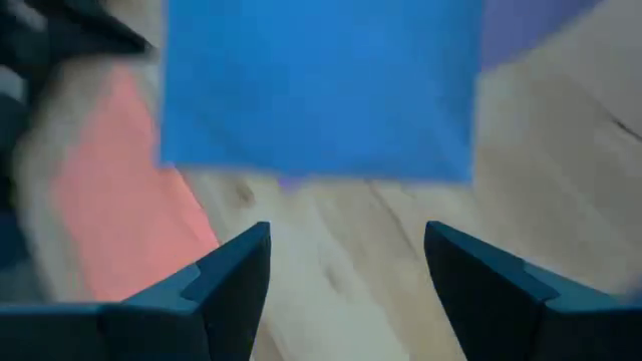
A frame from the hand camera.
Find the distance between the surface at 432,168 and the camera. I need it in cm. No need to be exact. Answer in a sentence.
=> From the viewpoint of this photo, the surface at 432,168 is 21 cm away.
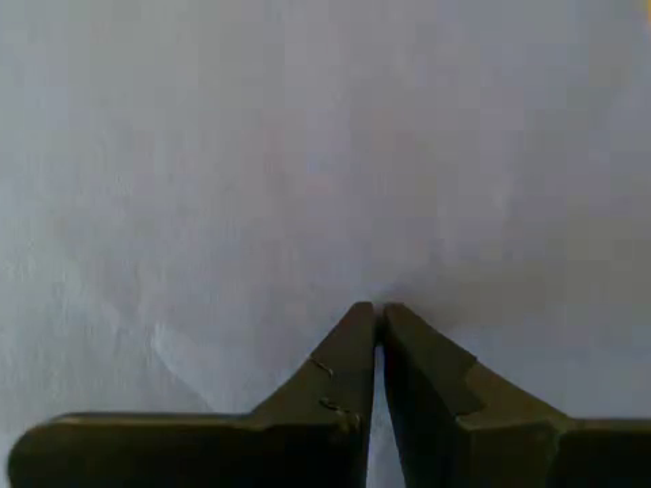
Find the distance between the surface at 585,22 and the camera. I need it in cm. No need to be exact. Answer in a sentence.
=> From the viewpoint of this photo, the surface at 585,22 is 12 cm away.
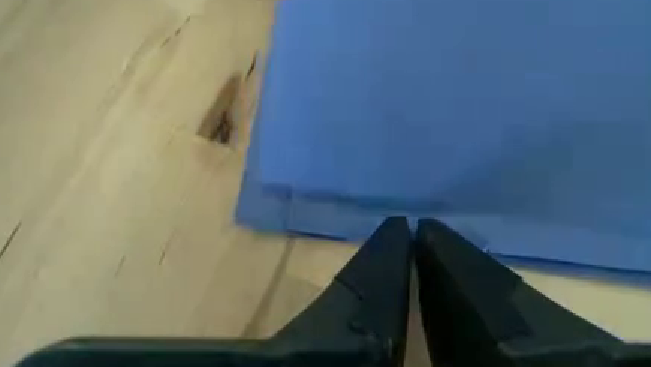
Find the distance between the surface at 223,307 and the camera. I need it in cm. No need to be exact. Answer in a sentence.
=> From the viewpoint of this photo, the surface at 223,307 is 10 cm away.
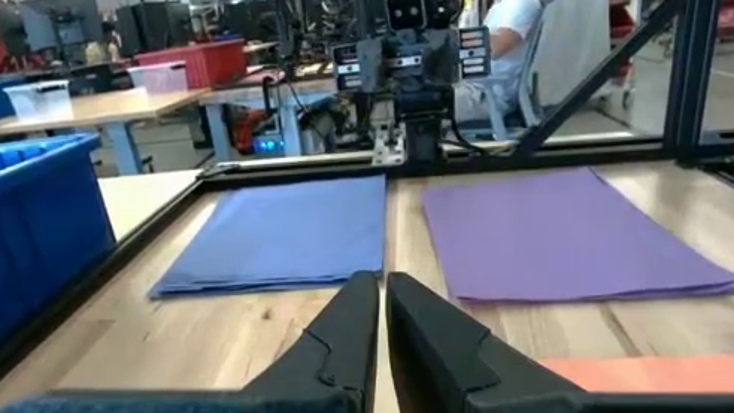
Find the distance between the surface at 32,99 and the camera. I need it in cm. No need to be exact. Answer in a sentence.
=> From the viewpoint of this photo, the surface at 32,99 is 206 cm away.
